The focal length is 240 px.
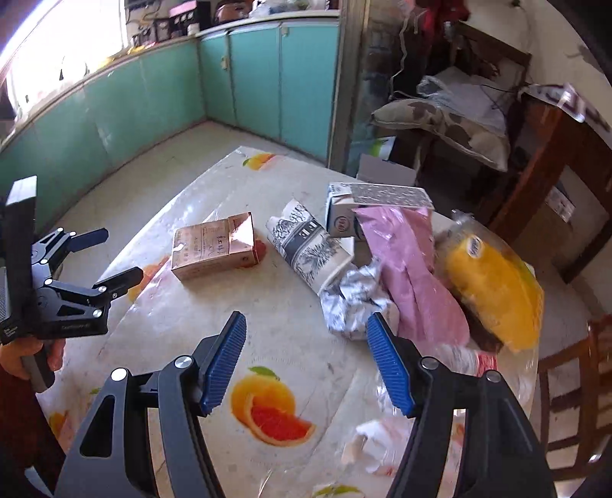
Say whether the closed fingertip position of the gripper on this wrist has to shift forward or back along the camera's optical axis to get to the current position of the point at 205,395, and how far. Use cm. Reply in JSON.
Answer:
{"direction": "back", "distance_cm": 6.9}

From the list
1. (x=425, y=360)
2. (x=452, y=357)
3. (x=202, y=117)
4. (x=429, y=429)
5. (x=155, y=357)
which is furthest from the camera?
(x=202, y=117)

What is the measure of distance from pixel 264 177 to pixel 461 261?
266mm

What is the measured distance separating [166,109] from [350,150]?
140.8 centimetres

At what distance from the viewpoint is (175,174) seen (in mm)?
1079

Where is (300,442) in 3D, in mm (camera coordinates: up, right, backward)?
(-138, -4, -138)

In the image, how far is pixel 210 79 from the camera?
1.163 m

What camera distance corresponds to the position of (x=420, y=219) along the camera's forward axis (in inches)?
7.27

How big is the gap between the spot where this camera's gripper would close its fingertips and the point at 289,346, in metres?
0.068

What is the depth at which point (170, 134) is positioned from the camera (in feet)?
4.437

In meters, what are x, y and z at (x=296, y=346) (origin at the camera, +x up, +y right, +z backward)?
(-0.072, -0.008, -0.185)

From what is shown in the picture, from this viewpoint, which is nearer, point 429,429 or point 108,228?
point 429,429

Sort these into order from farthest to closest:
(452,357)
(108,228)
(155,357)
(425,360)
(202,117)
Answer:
(202,117) > (108,228) > (155,357) > (452,357) > (425,360)

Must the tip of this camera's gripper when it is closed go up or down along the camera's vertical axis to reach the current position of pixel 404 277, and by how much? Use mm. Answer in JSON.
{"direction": "up", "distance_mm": 21}

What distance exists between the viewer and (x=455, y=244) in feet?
0.608

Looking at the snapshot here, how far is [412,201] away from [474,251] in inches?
3.17

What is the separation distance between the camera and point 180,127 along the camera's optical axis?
4.536 ft

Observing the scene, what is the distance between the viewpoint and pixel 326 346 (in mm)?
185

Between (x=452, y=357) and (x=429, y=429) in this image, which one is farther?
(x=452, y=357)

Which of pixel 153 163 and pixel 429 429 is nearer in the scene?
pixel 429 429

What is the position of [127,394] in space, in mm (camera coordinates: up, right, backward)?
(-45, -59, -51)

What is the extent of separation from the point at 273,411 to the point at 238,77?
4.909 feet

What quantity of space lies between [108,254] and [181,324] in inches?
37.39

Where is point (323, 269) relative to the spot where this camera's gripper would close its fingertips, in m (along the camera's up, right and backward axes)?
(0.028, 0.012, -0.058)

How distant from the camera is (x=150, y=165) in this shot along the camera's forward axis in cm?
115.2

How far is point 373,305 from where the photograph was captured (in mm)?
159

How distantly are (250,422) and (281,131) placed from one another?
1289 millimetres
